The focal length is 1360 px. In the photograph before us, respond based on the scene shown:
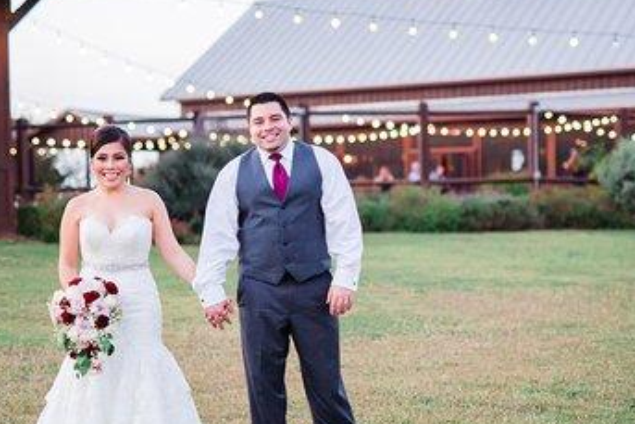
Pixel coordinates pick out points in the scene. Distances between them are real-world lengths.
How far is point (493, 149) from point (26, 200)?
20705 mm

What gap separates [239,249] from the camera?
5.99 metres

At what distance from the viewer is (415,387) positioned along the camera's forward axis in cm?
851

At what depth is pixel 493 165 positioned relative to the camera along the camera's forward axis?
43067 mm

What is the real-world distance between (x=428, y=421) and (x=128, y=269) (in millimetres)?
2148

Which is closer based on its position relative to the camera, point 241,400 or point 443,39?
point 241,400

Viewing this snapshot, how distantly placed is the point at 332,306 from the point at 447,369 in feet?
11.9

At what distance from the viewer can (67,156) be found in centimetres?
3157

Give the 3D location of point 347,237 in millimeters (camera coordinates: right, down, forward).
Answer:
(128, 112, 5873)

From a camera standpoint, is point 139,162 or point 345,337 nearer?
point 345,337

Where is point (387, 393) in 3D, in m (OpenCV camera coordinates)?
(0.43, 1.11, 8.34)

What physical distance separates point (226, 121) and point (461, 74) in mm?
16133

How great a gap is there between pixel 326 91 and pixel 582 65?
8635 mm

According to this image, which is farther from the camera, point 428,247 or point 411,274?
point 428,247

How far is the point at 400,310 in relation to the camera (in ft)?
42.4

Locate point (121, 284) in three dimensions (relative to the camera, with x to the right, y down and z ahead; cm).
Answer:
(-87, 32, 604)

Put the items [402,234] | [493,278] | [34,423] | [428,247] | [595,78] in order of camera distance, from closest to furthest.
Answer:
[34,423] < [493,278] < [428,247] < [402,234] < [595,78]

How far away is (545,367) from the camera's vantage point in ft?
30.5

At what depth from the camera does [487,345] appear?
34.2 ft

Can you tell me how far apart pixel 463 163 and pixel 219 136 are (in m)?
19.6

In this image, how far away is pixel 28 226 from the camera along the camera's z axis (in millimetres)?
23165

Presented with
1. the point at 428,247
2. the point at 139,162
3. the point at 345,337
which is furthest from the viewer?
the point at 139,162

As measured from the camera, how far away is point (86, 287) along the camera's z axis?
582cm
